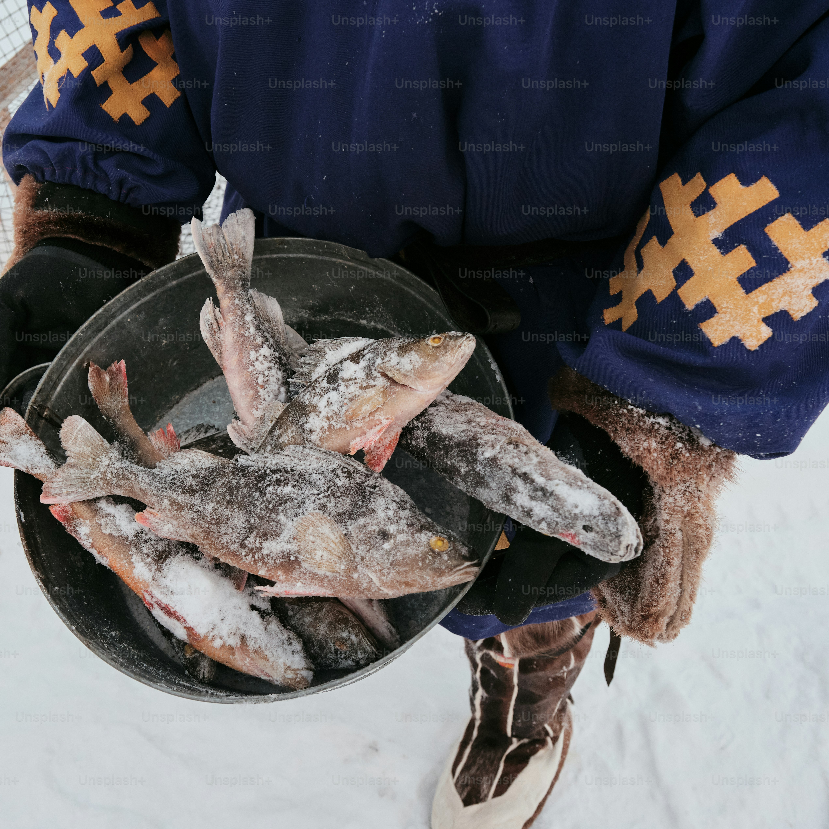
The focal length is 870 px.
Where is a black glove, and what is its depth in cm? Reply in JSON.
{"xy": [555, 556], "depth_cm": 57.1}
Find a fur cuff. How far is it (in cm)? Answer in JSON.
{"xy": [663, 514], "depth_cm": 56.1}
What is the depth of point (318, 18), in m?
0.544
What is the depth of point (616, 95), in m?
0.508
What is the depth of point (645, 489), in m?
0.573
